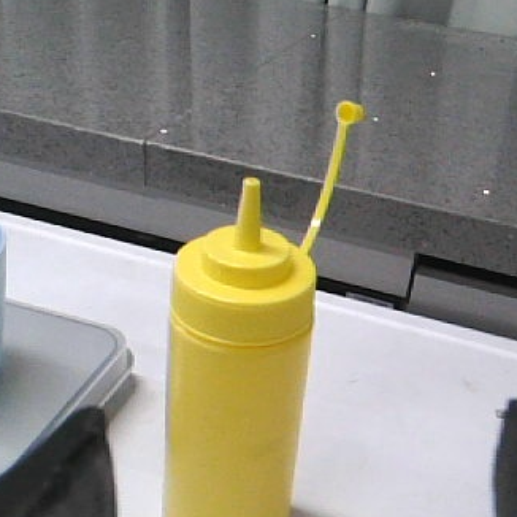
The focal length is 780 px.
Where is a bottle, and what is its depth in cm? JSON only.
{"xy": [241, 294], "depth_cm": 30.9}
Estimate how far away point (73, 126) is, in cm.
62.7
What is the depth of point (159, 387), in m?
0.502
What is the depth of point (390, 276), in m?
0.614
